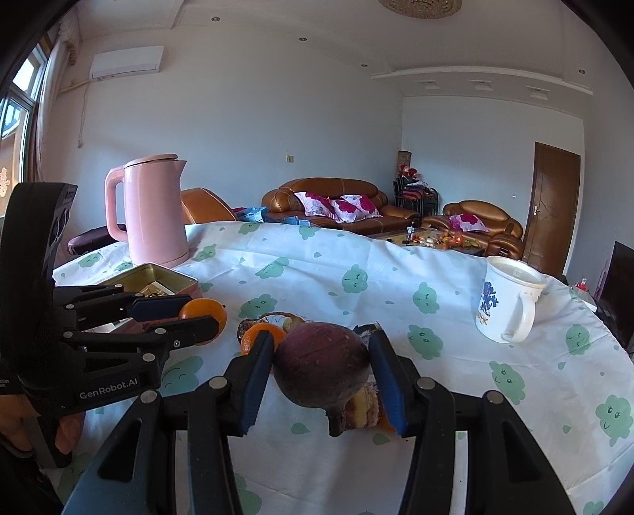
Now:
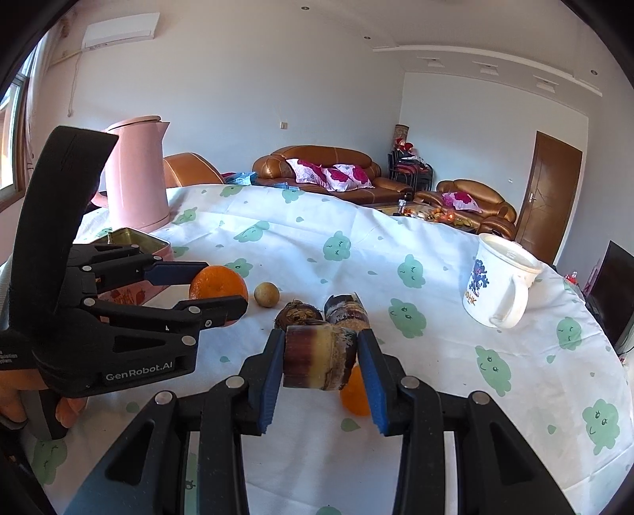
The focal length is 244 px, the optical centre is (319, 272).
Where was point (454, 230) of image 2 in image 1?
[463, 255]
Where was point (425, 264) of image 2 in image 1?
[438, 290]
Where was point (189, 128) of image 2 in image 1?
[198, 163]
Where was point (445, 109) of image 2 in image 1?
[445, 131]
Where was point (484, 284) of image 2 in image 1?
[494, 304]
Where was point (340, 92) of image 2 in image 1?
[342, 122]
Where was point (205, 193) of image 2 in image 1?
[223, 230]
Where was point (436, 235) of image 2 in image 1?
[447, 262]
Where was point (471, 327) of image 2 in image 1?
[485, 344]
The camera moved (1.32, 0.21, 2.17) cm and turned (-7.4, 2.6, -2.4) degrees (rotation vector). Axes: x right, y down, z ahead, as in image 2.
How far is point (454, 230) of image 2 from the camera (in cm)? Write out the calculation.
Match in image 1: (463, 255)
Lens distortion: too large to triangulate
Depth ~ 37.0 cm
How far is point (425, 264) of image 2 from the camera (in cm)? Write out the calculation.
Match in image 1: (438, 290)
Lens distortion: too large to triangulate
Depth ~ 34.8 cm
